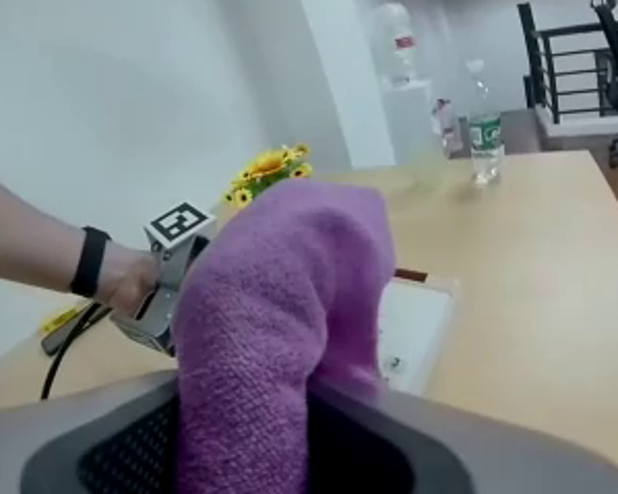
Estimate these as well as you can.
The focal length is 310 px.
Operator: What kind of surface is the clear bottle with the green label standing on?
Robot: It is standing on a light wood-coloured table.
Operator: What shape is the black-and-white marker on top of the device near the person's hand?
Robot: Square
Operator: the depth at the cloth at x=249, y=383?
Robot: ~7.9 centimetres
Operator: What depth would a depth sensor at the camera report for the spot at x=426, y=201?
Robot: ~61.7 centimetres
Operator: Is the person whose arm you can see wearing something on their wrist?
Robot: Yes, a black band.
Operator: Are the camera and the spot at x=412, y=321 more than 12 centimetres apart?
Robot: Yep
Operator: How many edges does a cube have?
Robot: Twelve
